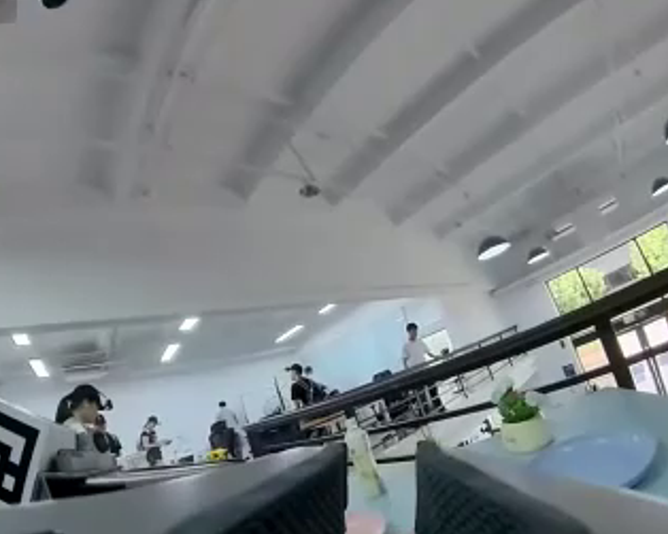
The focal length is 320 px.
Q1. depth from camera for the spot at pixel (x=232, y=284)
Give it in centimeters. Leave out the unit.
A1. 333.3

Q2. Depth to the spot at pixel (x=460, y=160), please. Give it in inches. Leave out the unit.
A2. 185.1

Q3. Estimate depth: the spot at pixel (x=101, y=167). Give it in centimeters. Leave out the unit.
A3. 269.7

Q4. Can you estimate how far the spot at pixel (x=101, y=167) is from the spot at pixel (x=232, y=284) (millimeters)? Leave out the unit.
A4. 1710

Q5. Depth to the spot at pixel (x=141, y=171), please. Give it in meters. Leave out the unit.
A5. 2.847

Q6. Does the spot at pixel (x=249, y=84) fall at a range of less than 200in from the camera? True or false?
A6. true

